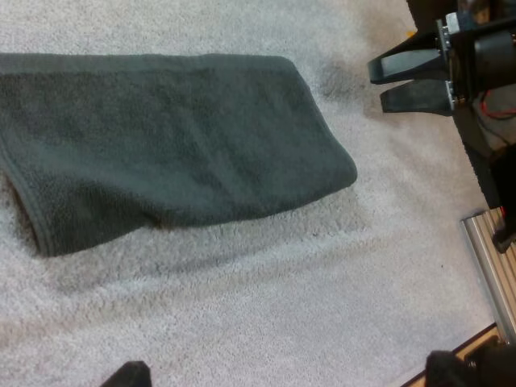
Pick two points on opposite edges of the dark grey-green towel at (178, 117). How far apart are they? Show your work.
Actual span: about 12.9 cm
Edges: (178, 56), (178, 226)
Span in the image = 226 - 56 = 170 px
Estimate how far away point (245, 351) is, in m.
0.343
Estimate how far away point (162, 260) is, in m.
0.326
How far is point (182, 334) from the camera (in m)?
0.318
